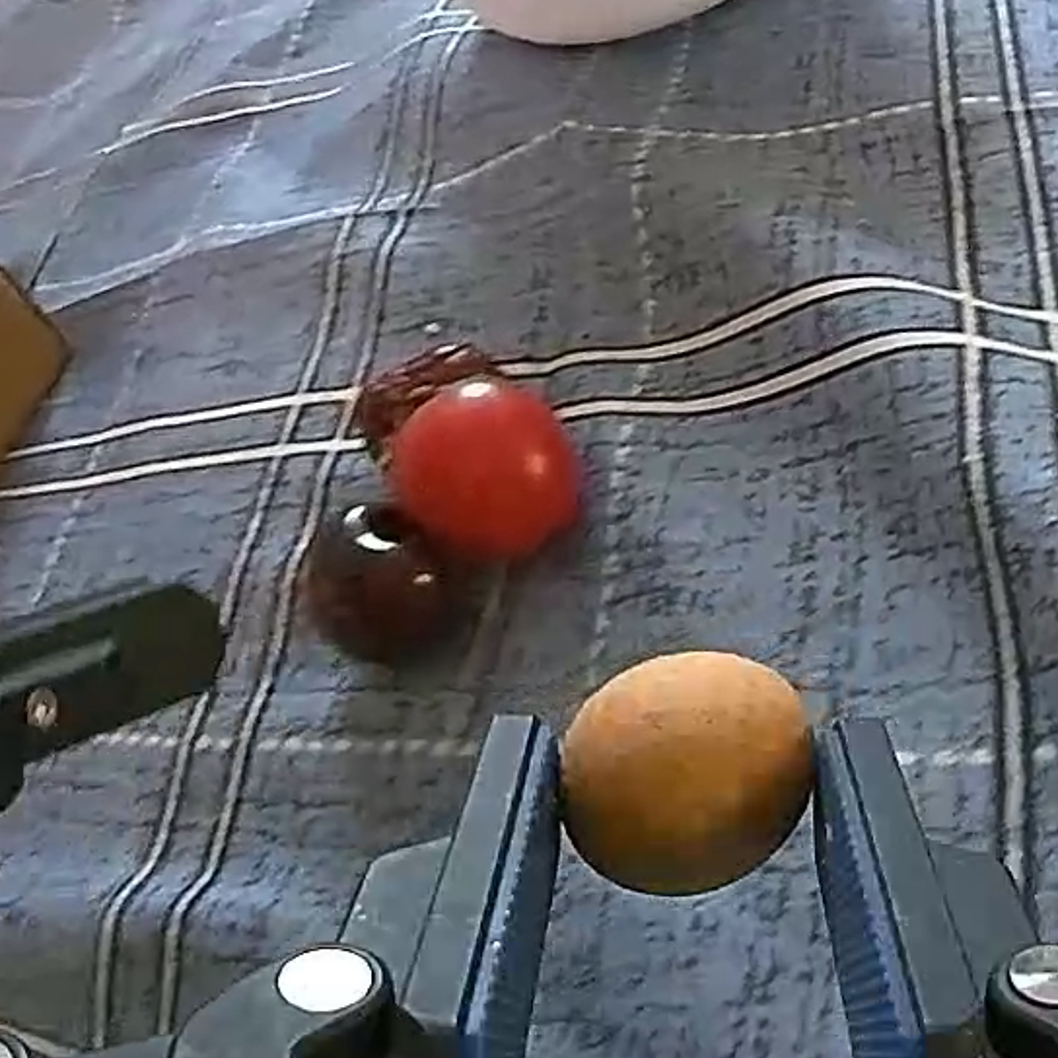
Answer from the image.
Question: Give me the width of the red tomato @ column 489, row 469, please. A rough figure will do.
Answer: Roughly 3 centimetres

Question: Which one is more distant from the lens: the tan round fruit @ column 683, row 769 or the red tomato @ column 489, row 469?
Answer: The red tomato

